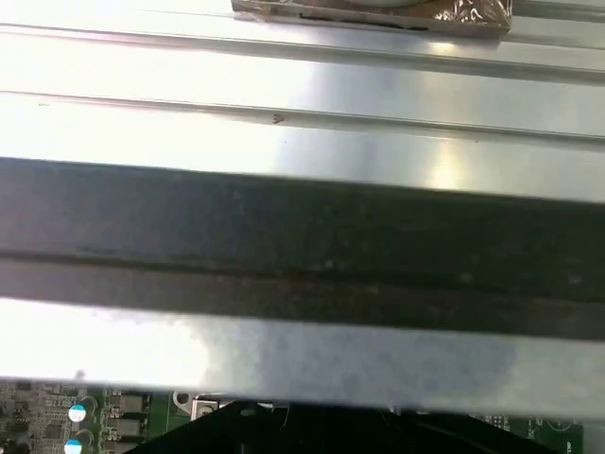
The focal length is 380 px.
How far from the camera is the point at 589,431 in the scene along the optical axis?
0.190 m

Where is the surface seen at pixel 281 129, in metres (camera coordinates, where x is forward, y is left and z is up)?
(0.217, 0.011, 0.059)

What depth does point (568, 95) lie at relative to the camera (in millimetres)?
216

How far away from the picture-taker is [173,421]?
0.173 m

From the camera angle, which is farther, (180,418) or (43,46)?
(43,46)

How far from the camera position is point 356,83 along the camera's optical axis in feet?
0.705

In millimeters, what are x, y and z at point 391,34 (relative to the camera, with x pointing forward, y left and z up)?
(216, -53, 114)

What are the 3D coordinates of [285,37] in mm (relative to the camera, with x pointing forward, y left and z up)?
(216, 9, 112)

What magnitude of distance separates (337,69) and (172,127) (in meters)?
0.101

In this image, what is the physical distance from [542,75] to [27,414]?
0.323 meters

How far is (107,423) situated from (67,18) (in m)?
0.221

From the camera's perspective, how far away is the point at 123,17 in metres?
0.216

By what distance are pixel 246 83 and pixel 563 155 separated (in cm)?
18.9

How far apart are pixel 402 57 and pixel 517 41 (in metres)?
0.069

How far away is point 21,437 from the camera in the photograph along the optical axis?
0.171m

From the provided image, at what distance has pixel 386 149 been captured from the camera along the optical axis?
0.219 meters

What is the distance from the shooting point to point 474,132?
0.708 feet

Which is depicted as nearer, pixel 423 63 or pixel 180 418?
pixel 180 418

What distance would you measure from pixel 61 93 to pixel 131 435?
18.6 cm

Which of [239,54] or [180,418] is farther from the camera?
[239,54]

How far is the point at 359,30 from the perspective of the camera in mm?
216
